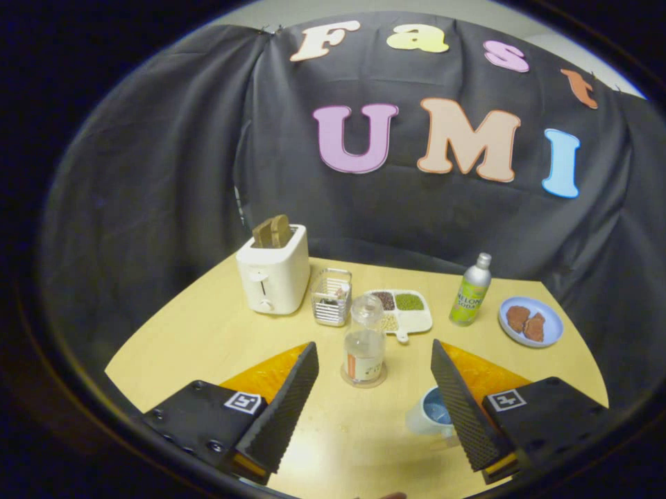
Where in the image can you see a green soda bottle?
column 470, row 291
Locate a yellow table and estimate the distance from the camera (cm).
column 208, row 333, 43 centimeters
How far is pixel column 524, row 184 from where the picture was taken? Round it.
55 centimeters.
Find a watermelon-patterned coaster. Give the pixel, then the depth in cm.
Not in this picture.
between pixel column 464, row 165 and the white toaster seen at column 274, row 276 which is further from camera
Pixel column 464, row 165.
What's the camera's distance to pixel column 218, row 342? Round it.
41 centimeters.
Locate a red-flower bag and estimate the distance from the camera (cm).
No red-flower bag visible.
